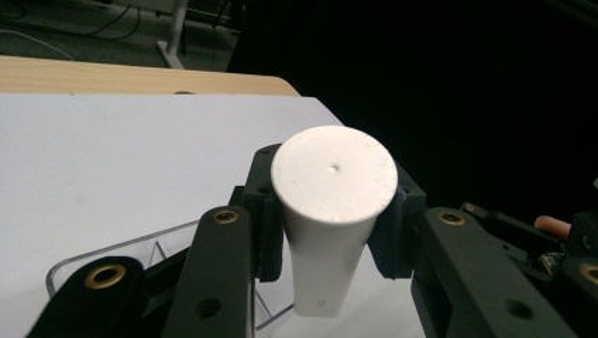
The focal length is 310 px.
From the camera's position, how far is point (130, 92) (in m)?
0.397

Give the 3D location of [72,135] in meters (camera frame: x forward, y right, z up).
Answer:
(0.287, -0.214, 0.032)

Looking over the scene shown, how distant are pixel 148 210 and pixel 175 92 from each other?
0.764 feet

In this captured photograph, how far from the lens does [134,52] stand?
1526 mm

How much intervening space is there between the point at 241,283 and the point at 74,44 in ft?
5.735

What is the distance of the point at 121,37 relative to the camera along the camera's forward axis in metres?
1.571

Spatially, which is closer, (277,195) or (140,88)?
(277,195)

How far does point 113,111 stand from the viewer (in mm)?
331

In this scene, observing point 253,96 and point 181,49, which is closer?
point 253,96

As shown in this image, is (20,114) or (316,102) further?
(316,102)

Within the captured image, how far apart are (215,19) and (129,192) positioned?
222.4 cm

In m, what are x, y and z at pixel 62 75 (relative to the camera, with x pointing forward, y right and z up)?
(0.365, -0.284, 0.113)

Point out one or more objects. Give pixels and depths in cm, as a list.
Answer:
- white tube [332, 211]: 7.9 cm

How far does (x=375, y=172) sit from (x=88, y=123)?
1.063ft

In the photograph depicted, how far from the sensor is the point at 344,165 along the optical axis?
0.289 ft

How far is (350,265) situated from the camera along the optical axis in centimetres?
9.9

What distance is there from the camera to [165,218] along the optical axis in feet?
0.886

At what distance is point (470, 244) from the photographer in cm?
6.5
